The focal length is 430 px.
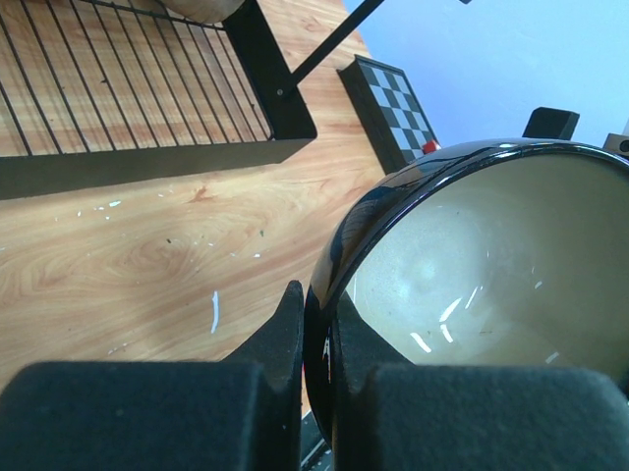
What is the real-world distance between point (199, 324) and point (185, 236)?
7.0 centimetres

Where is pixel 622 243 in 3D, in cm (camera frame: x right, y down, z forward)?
(10.5, 0.3, 14.1)

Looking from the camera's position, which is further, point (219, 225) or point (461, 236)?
point (219, 225)

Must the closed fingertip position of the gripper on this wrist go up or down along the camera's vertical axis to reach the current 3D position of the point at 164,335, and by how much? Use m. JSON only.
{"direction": "down", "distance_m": 0.048}

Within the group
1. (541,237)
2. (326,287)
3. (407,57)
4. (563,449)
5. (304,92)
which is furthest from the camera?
(407,57)

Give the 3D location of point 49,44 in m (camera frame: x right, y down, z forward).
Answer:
(-0.196, -0.142, 0.315)

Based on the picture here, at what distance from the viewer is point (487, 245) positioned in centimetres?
17.1

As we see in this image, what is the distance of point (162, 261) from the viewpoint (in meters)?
0.311

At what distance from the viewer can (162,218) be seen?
0.326m

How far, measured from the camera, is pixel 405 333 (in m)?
0.180

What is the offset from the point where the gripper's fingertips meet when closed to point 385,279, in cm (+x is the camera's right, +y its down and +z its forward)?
(2.8, -0.2, 2.8)

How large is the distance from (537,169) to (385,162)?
49.2 centimetres

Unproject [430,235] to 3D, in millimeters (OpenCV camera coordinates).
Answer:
(48, 0, 173)

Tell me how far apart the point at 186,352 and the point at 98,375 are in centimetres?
28.0

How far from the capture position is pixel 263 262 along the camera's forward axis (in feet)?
1.252

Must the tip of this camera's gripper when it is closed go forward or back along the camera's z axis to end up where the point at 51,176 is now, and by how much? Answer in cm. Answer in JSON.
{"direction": "forward", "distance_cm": 8.8}

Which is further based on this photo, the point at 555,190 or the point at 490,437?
the point at 555,190

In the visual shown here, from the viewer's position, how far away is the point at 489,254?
0.567ft

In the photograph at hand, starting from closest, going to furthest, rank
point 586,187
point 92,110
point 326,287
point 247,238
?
point 326,287
point 586,187
point 92,110
point 247,238

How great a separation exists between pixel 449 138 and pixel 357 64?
23.9 centimetres

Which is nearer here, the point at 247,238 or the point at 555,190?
the point at 555,190

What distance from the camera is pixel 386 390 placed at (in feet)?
0.115

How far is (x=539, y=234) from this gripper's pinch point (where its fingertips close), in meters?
0.087

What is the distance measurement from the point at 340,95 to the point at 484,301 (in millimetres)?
499

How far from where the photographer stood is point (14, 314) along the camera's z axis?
0.767 ft

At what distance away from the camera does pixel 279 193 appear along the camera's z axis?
1.431 ft

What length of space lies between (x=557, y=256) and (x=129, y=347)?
0.247 meters
